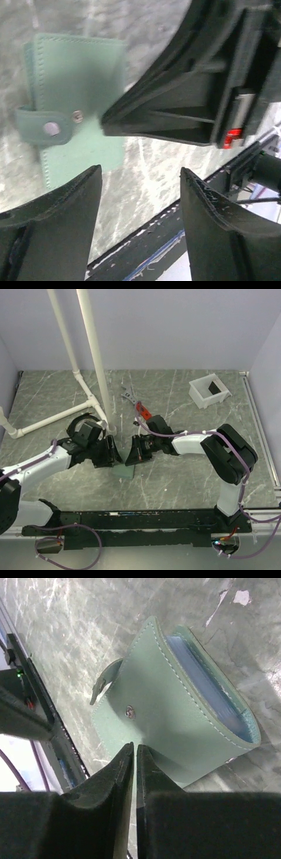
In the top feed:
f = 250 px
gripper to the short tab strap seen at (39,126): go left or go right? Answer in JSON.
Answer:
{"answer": "left"}
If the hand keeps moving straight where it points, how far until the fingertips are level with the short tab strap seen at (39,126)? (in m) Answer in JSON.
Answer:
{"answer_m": 0.021}
